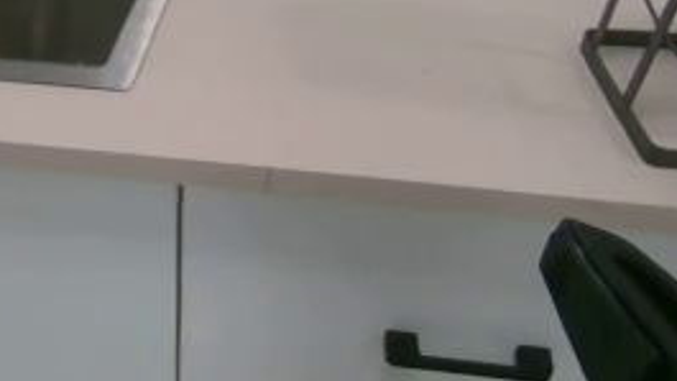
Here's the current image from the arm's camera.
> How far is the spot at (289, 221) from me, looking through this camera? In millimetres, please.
482 mm
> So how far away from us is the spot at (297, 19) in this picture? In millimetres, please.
610 mm
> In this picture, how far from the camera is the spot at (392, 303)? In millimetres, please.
519 mm
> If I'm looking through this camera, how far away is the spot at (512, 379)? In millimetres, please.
526 mm
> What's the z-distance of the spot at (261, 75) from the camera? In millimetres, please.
532 mm
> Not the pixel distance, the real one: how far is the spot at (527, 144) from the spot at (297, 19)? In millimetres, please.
199 mm
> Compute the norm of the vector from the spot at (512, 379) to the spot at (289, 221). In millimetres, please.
172 mm
